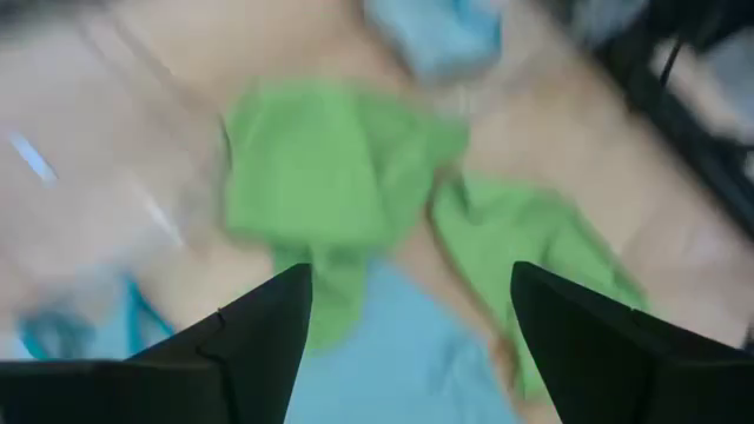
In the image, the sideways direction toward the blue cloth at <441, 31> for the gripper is right.
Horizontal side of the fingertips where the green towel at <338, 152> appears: left
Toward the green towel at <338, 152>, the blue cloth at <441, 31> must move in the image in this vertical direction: down.
